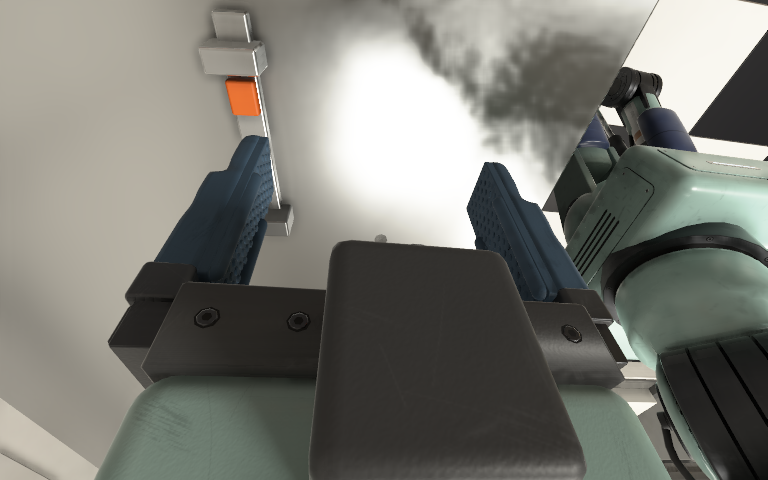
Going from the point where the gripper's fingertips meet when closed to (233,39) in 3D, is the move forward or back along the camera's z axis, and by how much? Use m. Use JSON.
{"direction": "forward", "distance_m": 0.042}

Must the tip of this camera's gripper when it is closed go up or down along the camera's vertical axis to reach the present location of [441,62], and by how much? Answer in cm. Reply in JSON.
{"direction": "up", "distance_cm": 8.6}

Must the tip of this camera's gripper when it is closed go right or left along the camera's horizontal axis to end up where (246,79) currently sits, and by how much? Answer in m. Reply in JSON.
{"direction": "left", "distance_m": 0.083}

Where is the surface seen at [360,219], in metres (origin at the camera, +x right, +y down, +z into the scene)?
(-0.021, -0.018, 0.300)

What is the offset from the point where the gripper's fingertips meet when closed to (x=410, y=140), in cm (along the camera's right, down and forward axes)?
(2.3, -4.5, 9.6)

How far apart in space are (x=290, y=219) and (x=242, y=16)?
0.465ft

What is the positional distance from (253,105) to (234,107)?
0.49 inches

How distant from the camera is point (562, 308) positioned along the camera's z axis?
0.266ft

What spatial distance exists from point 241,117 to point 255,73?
0.042 metres

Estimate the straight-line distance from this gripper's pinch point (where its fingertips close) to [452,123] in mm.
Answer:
118

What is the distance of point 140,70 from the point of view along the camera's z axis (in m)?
0.213

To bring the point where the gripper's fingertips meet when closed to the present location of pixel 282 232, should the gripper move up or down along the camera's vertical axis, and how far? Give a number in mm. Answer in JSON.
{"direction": "down", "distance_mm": 24}

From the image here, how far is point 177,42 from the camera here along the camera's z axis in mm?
204

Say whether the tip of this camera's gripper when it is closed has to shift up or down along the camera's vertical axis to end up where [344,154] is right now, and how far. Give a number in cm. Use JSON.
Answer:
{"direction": "up", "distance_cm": 3.6}

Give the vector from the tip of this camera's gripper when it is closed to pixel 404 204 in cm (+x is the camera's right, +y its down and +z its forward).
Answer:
(2.1, -0.1, 13.5)

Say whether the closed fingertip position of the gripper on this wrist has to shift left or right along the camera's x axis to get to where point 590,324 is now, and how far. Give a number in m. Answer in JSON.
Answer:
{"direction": "right", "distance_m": 0.052}

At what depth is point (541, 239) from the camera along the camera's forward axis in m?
0.115

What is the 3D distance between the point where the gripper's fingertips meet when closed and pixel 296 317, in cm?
9.9

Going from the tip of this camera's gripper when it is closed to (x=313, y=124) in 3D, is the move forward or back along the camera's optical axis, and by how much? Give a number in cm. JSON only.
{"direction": "forward", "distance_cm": 8.5}

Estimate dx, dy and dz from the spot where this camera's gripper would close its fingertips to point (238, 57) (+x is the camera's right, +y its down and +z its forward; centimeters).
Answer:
(-7.9, -7.4, 3.4)
